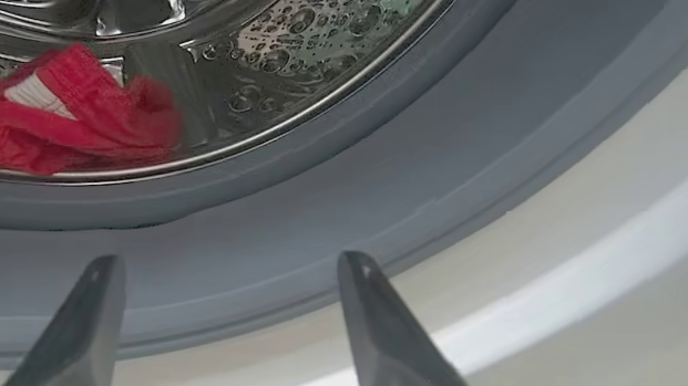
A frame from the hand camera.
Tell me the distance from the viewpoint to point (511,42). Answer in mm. 160
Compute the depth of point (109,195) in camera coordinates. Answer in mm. 175
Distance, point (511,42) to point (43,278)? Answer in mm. 150
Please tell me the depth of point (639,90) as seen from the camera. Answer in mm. 155
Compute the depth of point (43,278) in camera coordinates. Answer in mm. 150
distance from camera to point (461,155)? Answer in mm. 162
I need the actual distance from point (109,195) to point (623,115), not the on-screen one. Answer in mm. 153
